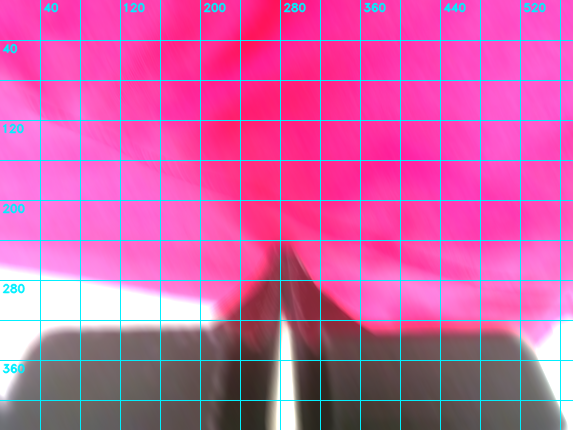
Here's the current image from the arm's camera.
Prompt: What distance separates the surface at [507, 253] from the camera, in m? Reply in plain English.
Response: The surface at [507, 253] appears at a camera distance of 0.136 m.

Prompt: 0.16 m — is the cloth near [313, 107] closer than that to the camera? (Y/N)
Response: Y

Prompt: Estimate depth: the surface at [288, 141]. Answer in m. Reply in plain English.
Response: In camera coordinates, the surface at [288, 141] has a depth of 0.116 m.

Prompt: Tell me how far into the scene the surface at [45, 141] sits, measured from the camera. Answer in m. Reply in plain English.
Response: The range from the camera to the surface at [45, 141] is 0.120 m.

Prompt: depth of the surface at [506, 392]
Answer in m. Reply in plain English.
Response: From where the picture was taken, the surface at [506, 392] is about 0.029 m away.

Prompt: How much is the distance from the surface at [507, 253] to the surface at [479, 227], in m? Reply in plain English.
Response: As the crow flies, the surface at [507, 253] to the surface at [479, 227] is 0.019 m.

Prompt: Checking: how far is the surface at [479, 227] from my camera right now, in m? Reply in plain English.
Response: The image puts the surface at [479, 227] at a depth of 0.130 m.

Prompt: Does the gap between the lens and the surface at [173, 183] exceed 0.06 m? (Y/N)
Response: Y

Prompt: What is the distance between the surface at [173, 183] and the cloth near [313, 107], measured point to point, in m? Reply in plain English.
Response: A straight line from the surface at [173, 183] to the cloth near [313, 107] would be 0.059 m long.

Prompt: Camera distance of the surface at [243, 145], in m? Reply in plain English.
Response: The distance from the camera to the surface at [243, 145] is 0.118 m.

